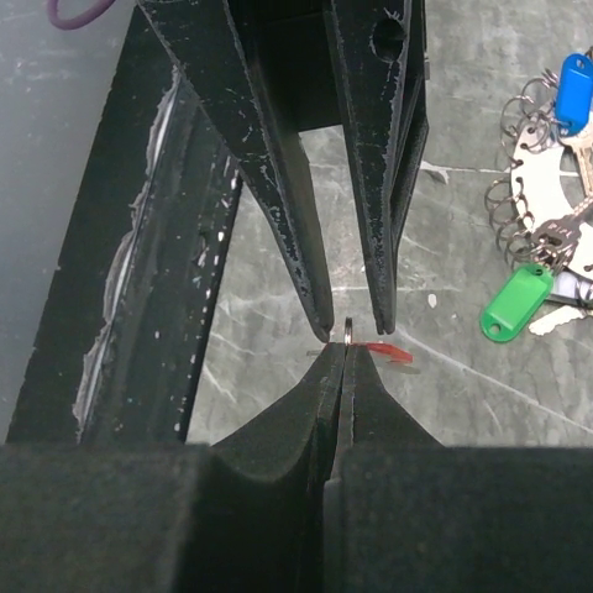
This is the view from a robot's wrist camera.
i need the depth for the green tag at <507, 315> approximately 11.6 inches
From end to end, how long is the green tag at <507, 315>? approximately 2.0 inches
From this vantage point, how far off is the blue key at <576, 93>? approximately 12.2 inches
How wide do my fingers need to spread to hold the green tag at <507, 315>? approximately 0.8 inches
